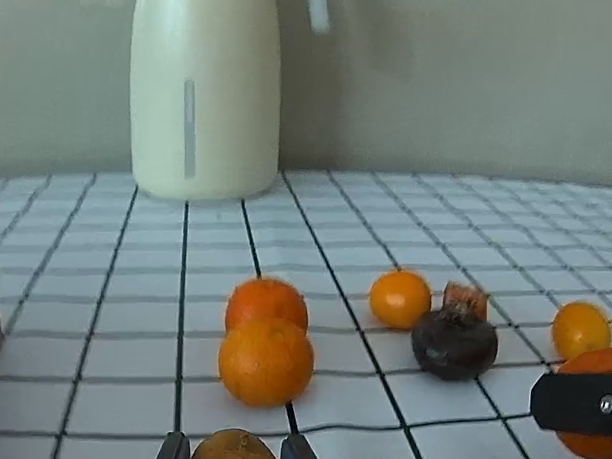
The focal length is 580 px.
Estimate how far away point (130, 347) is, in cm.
28.2
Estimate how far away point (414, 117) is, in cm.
58.5
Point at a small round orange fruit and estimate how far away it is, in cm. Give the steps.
Pixel: (265, 356)
Opposite edges: (218, 368), (313, 357)
Size in pixels = sqrt((313 - 218)^2 + (368 - 357)^2) = 96 px
Real size: about 3.9 cm
Distance from the camera = focal length * real size / size in pixels = 580 * 3.9 / 96 = 23.6 cm
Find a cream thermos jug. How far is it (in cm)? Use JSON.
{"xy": [204, 39], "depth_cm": 41.7}
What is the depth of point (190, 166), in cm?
45.8
